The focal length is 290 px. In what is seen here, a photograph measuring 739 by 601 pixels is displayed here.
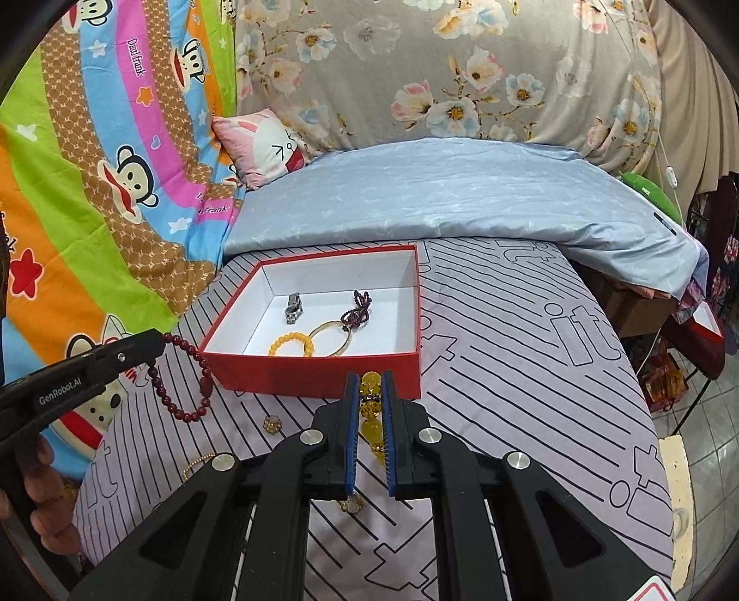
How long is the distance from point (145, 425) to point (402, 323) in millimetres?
365

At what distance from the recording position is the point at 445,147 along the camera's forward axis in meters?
0.97

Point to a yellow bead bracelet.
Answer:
(371,407)

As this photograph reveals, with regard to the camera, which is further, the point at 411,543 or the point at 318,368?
the point at 318,368

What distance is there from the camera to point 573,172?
734mm

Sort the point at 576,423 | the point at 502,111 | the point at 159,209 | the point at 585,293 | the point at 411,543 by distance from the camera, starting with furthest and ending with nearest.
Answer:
the point at 502,111 > the point at 159,209 > the point at 585,293 > the point at 576,423 > the point at 411,543

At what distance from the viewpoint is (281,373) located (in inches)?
10.09

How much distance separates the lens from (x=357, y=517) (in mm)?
184

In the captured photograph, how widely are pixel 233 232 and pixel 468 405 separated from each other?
24.06 inches

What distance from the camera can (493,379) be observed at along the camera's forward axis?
0.851ft

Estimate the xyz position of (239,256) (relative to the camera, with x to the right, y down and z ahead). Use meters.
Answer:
(-0.290, -0.120, 0.579)

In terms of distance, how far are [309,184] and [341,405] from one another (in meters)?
0.86

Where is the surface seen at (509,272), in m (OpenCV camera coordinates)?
(0.204, -0.057, 0.386)

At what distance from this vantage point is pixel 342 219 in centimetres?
54.1

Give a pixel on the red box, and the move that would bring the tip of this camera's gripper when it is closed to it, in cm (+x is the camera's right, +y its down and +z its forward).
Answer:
(324, 375), offset (-4.3, 2.0, 12.0)

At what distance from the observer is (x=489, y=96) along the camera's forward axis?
2.739ft

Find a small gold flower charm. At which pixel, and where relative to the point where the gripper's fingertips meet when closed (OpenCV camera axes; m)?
(273, 423), offset (-0.097, 0.074, 0.126)

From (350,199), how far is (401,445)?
25.30 inches

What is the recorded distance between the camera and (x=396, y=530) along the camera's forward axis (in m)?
0.17

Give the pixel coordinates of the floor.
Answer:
(707,463)

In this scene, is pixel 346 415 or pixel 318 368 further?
pixel 318 368
